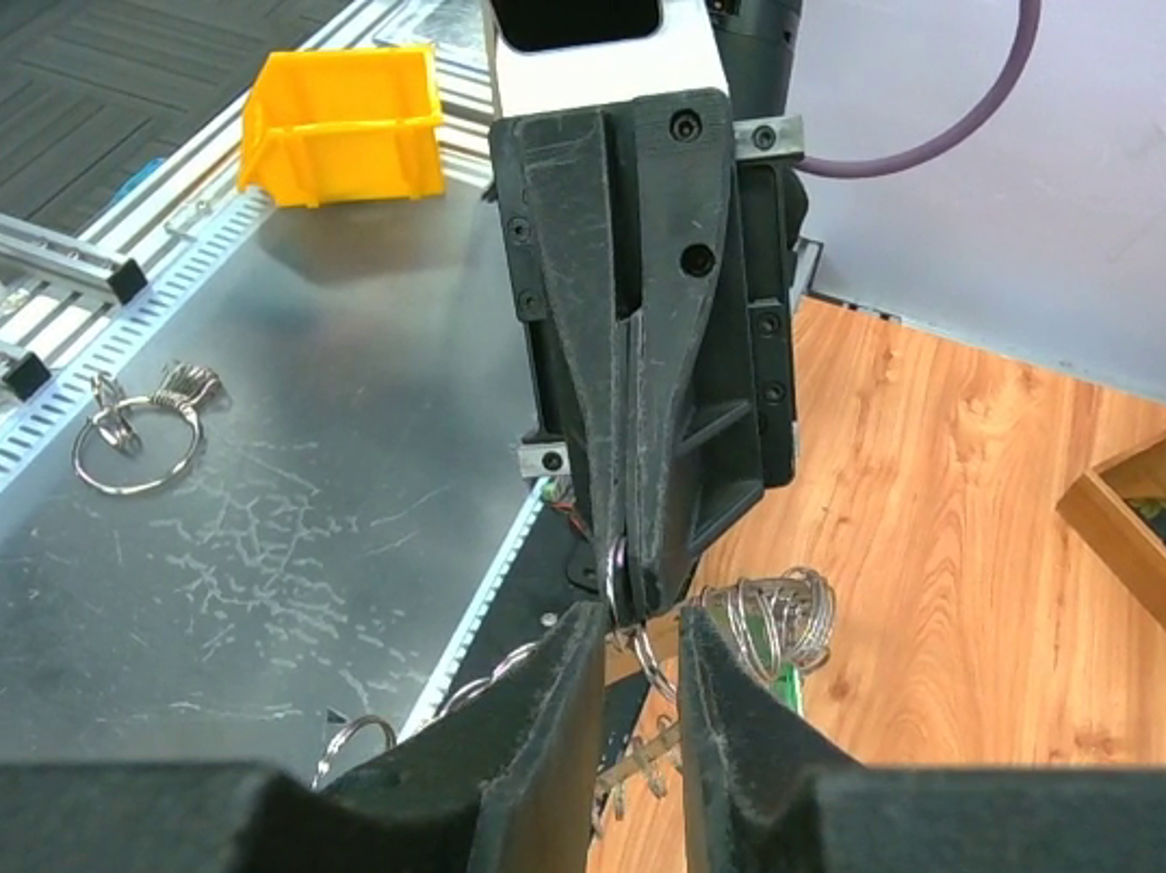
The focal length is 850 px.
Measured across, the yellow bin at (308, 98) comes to 7 inches.
